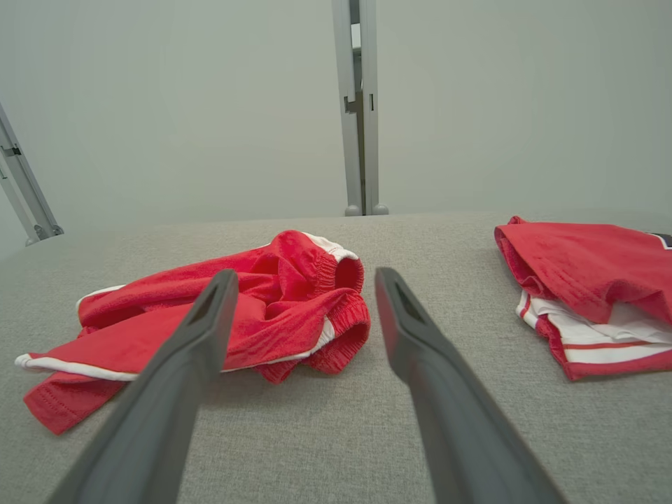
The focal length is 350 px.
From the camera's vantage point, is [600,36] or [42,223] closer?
[600,36]

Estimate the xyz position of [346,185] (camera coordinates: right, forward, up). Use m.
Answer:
(0.024, 0.890, 0.168)

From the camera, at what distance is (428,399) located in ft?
0.242

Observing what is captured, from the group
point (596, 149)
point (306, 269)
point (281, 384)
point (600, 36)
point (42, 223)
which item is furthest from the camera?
point (42, 223)

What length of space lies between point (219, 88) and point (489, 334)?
0.793m

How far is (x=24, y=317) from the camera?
0.351 m

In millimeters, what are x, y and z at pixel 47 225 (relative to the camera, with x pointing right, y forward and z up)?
(-934, 1008, 88)

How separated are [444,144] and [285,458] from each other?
0.747 metres

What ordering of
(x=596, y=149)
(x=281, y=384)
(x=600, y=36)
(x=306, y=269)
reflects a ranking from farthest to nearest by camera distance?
1. (x=596, y=149)
2. (x=600, y=36)
3. (x=306, y=269)
4. (x=281, y=384)

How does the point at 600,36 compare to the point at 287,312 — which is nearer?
the point at 287,312

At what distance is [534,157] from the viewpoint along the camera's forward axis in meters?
0.799

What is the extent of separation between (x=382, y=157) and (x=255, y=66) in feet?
1.183

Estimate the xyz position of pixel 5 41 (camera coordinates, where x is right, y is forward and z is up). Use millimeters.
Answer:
(-856, 765, 552)

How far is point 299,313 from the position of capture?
0.758 feet

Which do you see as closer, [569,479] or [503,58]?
[569,479]

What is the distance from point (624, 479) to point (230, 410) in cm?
23.8

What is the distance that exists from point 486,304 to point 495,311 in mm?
11

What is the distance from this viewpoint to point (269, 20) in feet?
2.384

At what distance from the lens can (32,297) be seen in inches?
15.35

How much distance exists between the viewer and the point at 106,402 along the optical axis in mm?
252

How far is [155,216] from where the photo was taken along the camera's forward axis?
972mm

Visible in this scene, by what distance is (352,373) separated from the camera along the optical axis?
0.264 meters

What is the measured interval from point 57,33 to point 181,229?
70.6 centimetres
